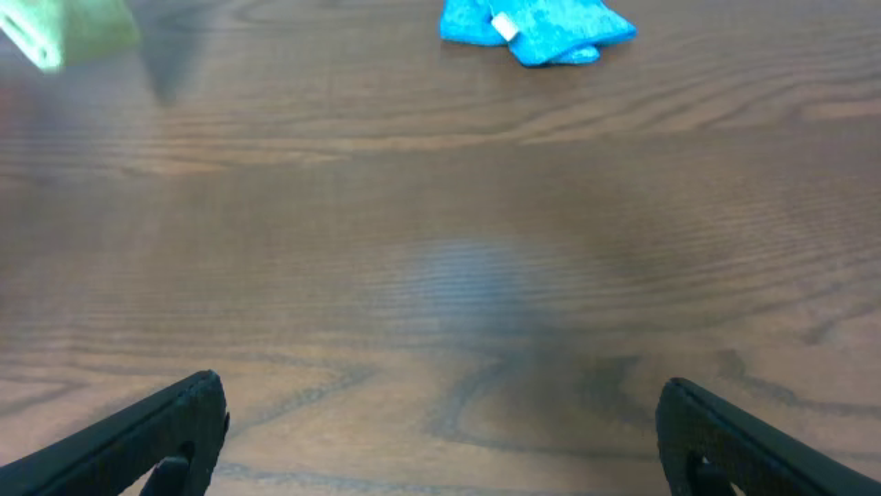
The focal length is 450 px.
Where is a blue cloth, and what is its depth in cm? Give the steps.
Position in the image: (565, 26)
Edge pixels: (439, 33), (635, 33)
Apparent size = 635 - 439 = 196 px
True size ≈ 18.3 cm
Depth = focal length * true size / apparent size = 450 * 18.3 / 196 = 42.0 cm
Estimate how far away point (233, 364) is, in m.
0.289
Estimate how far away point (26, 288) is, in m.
0.336
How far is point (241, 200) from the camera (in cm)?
36.2
